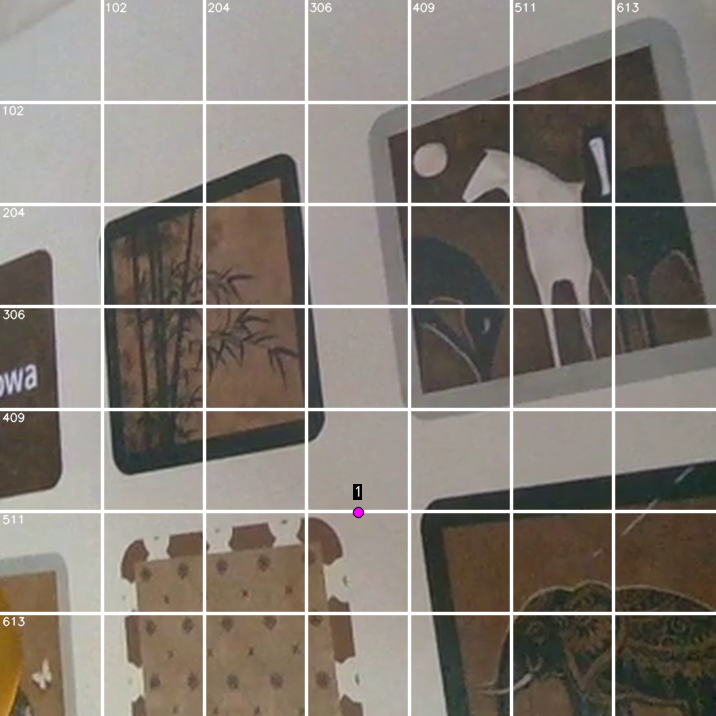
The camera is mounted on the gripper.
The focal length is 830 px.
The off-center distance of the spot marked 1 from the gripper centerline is 0.3 in left.
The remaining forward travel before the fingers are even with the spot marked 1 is 0.4 in.
